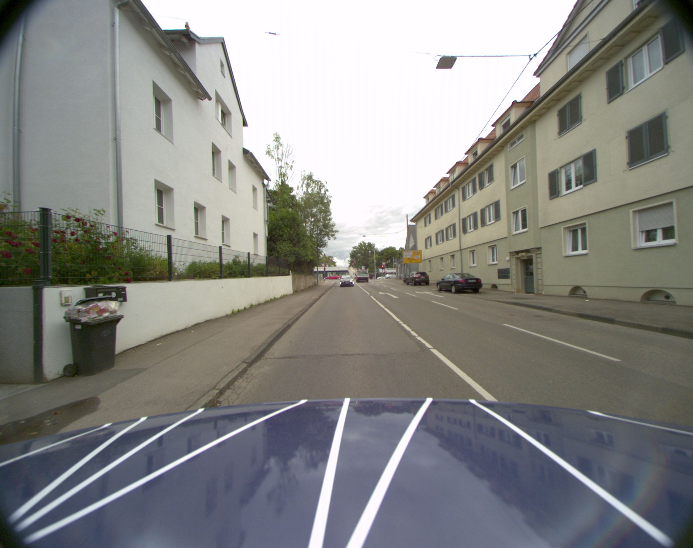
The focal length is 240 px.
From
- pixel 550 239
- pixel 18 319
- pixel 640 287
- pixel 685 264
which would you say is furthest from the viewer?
pixel 550 239

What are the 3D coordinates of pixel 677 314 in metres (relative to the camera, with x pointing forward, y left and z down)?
(7.80, -10.55, 1.19)

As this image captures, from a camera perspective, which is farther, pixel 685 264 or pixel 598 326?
pixel 685 264

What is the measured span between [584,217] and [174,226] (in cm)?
1648

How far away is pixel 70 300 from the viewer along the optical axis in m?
3.88

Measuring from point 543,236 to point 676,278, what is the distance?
18.8ft

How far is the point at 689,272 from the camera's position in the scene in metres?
7.60

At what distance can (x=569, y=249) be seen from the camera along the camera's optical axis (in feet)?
38.8

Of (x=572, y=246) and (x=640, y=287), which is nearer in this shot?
(x=640, y=287)

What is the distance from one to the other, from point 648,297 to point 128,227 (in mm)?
16688

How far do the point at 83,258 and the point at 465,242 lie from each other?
919 inches

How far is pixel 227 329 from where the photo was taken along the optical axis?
23.3 feet

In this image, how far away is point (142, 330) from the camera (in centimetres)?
517

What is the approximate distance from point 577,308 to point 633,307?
1578 millimetres

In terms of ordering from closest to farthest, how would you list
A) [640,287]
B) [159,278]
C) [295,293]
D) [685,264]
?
[159,278], [685,264], [640,287], [295,293]

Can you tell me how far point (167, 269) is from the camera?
678 cm

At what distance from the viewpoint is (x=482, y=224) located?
18.9m

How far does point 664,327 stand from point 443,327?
5446 mm

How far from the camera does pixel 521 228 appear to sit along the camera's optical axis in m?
14.4

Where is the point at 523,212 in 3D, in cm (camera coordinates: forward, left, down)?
(1434, -1035, -377)

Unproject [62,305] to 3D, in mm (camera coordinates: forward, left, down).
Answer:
(3739, 4386, 438)

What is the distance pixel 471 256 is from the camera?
21115 mm

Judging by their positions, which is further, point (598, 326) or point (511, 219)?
point (511, 219)
